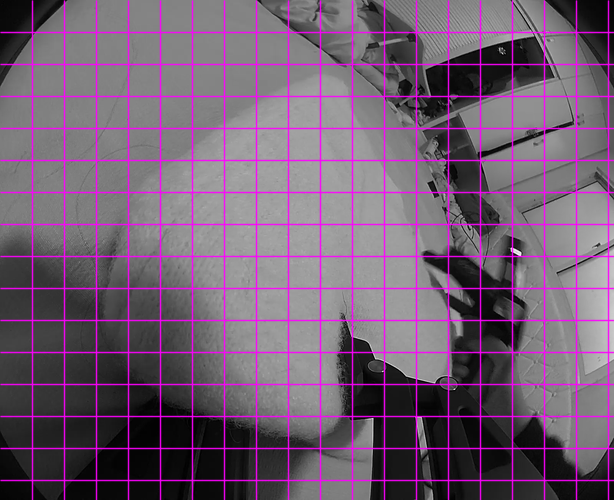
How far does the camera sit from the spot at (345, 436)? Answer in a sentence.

From the lens, the spot at (345, 436) is about 0.087 m away.

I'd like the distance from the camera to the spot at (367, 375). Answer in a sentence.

Seen from the camera, the spot at (367, 375) lies at a depth of 0.073 m.

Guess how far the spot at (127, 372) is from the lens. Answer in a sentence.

From where the picture was taken, the spot at (127, 372) is about 0.049 m away.

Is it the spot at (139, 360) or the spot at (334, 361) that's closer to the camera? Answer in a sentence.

For the spot at (139, 360) versus the spot at (334, 361), closer to the camera is the spot at (139, 360).

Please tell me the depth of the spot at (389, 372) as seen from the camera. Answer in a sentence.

The spot at (389, 372) lies at roughly 0.074 m from the camera.

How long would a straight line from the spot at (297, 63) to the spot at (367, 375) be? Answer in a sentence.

As the crow flies, the spot at (297, 63) to the spot at (367, 375) is 0.310 m.

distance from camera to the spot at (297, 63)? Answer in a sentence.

The camera is separated from the spot at (297, 63) by 0.210 m.

